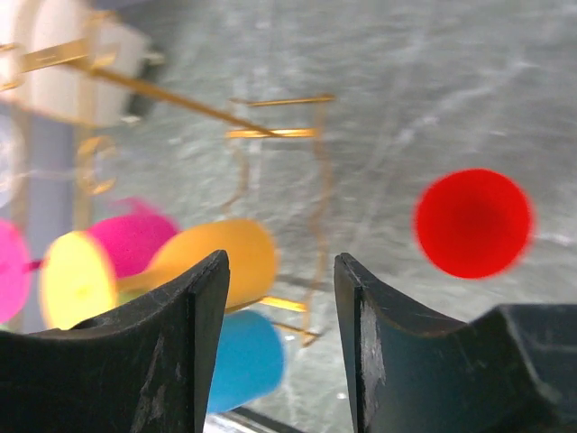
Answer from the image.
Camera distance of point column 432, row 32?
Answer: 17.0 in.
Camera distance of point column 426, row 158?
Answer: 17.2 in.
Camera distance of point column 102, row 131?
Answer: 29.3 in.
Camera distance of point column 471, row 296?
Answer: 16.3 in.
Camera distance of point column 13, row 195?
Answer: 9.9 in.
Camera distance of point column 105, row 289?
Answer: 7.8 in.
